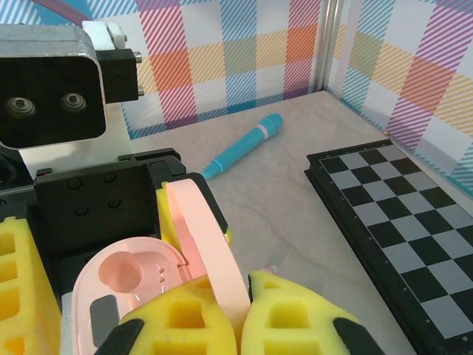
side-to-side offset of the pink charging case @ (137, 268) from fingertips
3.8 cm to the left
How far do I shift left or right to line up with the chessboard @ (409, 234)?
25.4 cm to the right
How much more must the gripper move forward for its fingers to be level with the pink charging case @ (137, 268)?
1.5 cm
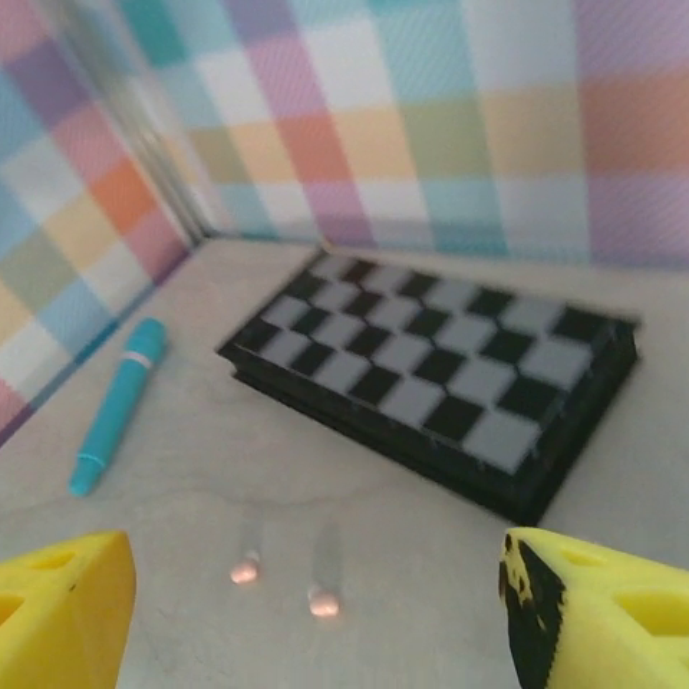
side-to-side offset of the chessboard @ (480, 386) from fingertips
13.1 cm to the right
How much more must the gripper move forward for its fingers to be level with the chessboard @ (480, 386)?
31.0 cm
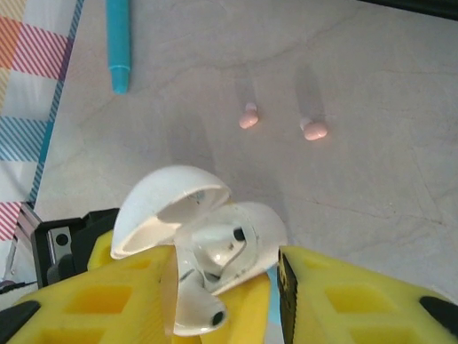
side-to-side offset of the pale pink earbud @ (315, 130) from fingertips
8.2 cm to the right
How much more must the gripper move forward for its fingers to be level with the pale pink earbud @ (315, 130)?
21.5 cm
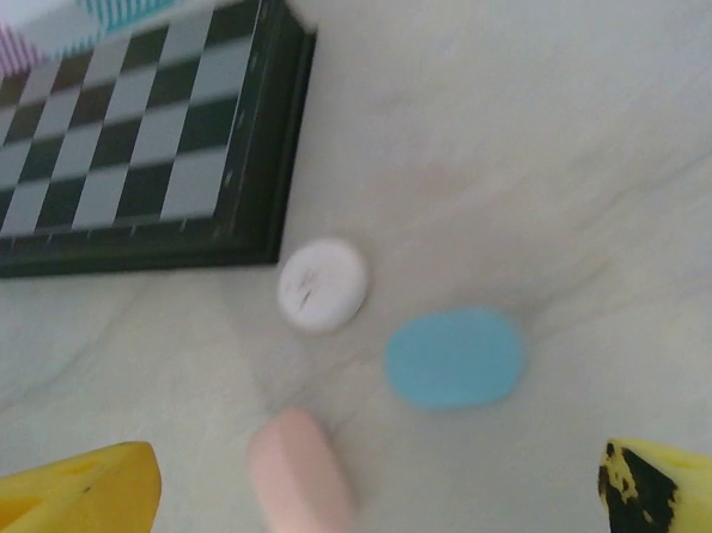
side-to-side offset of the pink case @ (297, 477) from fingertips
3.2 cm to the left
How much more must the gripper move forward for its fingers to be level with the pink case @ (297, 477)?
7.4 cm
